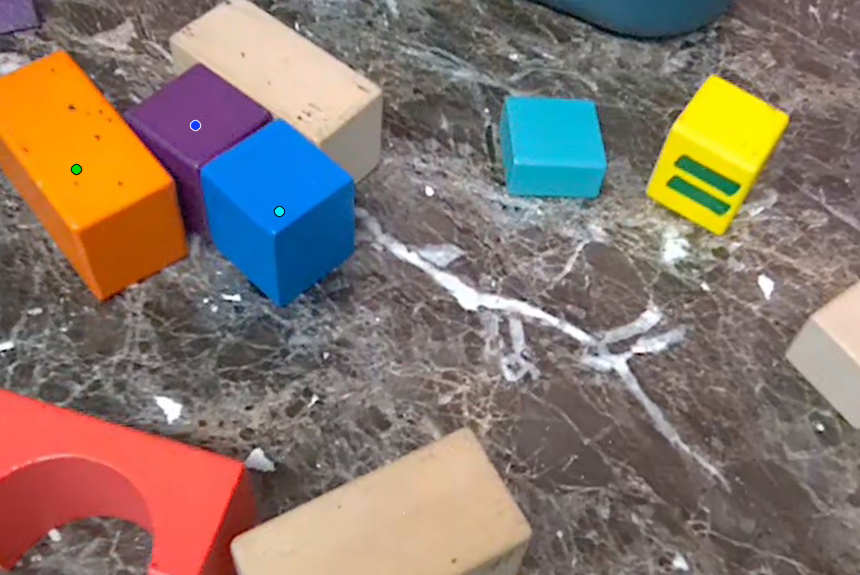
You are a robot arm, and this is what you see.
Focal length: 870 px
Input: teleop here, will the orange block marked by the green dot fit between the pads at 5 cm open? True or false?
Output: True.
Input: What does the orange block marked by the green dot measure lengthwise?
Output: About 6.6 cm.
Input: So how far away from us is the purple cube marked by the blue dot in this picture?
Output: About 24.3 cm.
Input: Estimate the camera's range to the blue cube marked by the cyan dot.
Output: About 22.9 cm.
